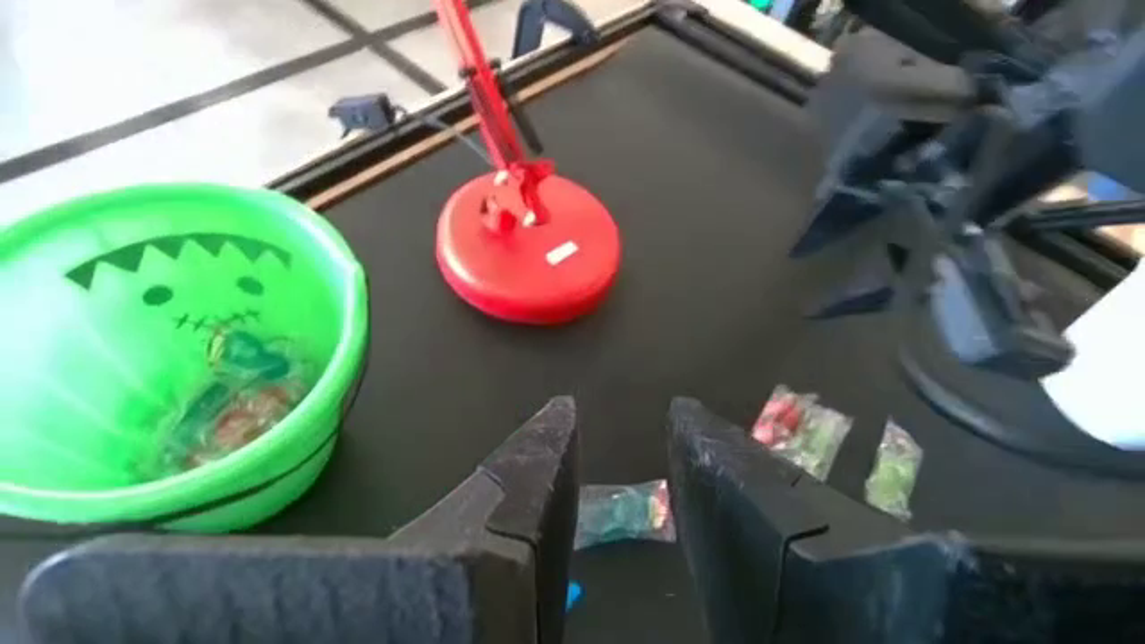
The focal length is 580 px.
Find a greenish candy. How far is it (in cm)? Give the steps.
Location: (616, 512)
Endpoints: (619, 486), (625, 539)
Size in pixels = sqrt((625 - 619)^2 + (539 - 486)^2) = 53 px
Actual size ≈ 3.3 cm
Distance from the camera = focal length * actual size / size in pixels = 580 * 3.3 / 53 = 36.1 cm
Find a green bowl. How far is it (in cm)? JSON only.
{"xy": [170, 340], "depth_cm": 33.2}
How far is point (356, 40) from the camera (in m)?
2.103
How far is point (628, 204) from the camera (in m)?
0.543
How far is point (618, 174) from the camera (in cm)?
56.7
